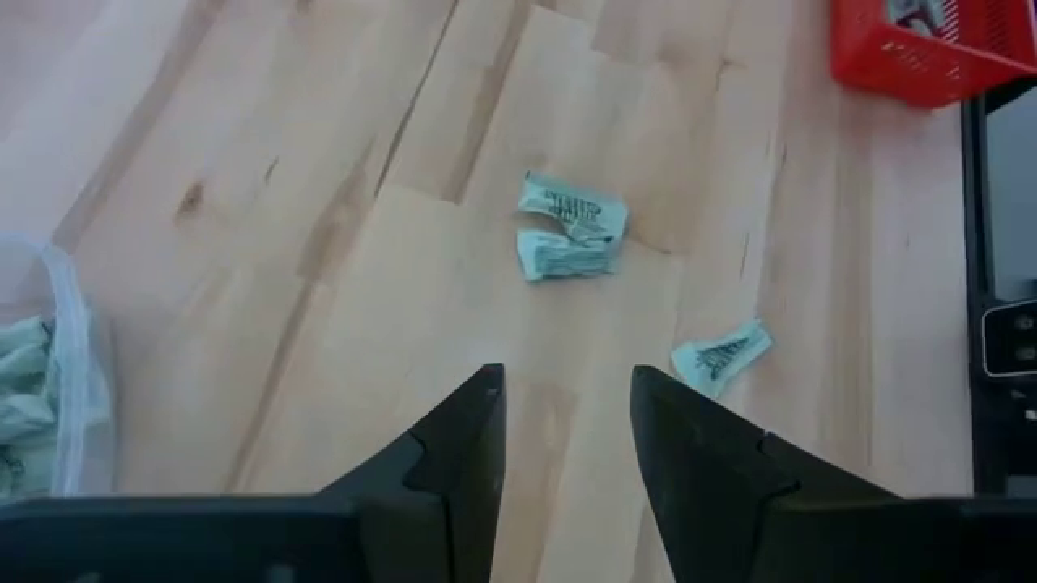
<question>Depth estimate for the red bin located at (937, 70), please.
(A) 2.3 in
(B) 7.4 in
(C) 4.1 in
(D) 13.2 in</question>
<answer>(D) 13.2 in</answer>
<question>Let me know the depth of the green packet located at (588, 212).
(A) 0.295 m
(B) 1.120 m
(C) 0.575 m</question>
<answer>(A) 0.295 m</answer>
